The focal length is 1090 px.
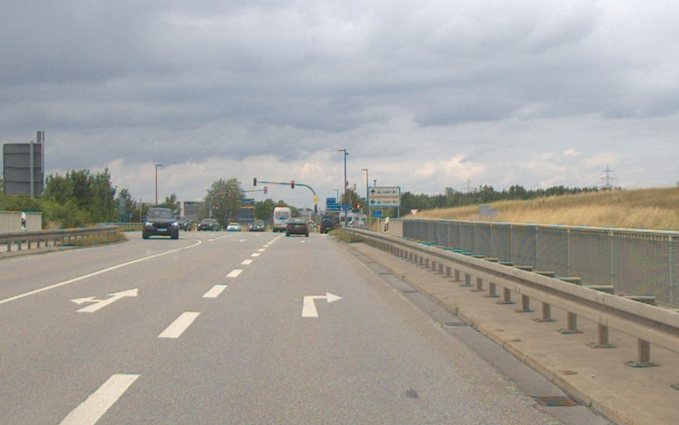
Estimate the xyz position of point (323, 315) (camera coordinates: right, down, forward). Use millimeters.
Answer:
(-256, 1492, 16567)

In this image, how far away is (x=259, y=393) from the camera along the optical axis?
9.18 metres

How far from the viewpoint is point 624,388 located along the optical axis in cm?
903

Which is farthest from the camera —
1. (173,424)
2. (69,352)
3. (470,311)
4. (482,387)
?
(470,311)

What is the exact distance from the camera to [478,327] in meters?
14.2

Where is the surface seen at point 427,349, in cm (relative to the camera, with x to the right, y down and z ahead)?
(99, 147, 1229)

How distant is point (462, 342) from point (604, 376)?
11.3 ft

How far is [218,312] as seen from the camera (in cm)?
1686

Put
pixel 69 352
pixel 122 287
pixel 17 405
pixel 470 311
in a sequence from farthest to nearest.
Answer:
pixel 122 287
pixel 470 311
pixel 69 352
pixel 17 405

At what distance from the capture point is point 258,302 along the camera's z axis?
18.9m

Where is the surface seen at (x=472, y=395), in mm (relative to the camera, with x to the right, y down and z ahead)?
(1128, 1471, 9242)

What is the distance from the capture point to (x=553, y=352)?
1145 centimetres

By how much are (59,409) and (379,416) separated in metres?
2.49

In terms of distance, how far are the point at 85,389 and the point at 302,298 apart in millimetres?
10547

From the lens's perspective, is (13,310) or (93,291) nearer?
(13,310)

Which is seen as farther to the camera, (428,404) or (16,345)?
(16,345)

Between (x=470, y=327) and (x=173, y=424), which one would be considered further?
(x=470, y=327)

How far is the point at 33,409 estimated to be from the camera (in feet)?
27.5

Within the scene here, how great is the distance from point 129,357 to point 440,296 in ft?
29.4

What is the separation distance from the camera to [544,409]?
28.2 feet

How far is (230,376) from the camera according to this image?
10217 mm

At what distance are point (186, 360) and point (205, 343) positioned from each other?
1.38 metres

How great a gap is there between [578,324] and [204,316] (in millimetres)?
5838
